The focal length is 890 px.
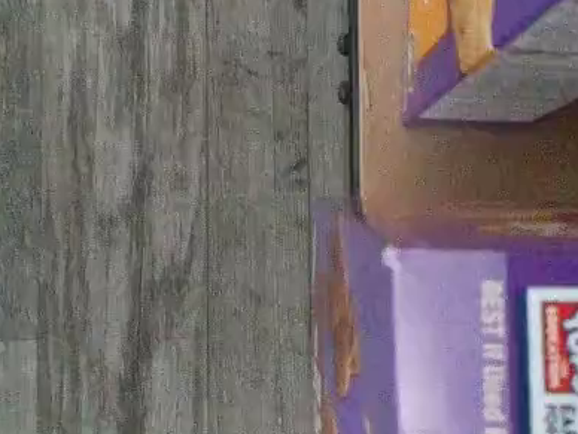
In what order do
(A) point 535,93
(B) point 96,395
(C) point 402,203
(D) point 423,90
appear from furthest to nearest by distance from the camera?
(B) point 96,395 → (C) point 402,203 → (D) point 423,90 → (A) point 535,93

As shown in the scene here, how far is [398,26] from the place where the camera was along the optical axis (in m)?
0.35

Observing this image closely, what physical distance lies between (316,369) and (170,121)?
0.434ft

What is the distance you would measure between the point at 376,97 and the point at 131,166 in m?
0.13

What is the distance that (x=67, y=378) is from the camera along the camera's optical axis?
407mm

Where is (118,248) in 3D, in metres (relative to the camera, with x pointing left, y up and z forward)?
(0.078, -0.014, 0.411)

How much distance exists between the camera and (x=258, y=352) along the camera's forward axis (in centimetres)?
41.3

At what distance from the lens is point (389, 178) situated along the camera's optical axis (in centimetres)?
34.9

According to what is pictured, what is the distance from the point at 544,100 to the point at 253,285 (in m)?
0.17

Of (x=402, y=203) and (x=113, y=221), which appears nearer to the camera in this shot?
(x=402, y=203)

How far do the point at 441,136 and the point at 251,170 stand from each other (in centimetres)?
10.2

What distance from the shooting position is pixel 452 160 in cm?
34.9

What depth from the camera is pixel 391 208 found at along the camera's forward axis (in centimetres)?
34.8

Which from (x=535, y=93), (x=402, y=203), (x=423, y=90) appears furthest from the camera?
(x=402, y=203)

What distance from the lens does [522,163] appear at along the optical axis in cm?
35.0

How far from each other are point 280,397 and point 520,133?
6.34 inches

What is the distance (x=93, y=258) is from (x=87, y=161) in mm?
44

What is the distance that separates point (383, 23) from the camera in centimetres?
35.1

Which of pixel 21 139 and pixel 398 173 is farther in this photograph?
pixel 21 139

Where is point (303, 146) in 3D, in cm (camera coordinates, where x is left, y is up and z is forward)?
(-0.7, 3.3, 41.7)

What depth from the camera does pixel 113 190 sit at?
41.2 centimetres

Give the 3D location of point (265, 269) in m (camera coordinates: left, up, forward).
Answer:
(0.011, -0.024, 0.415)
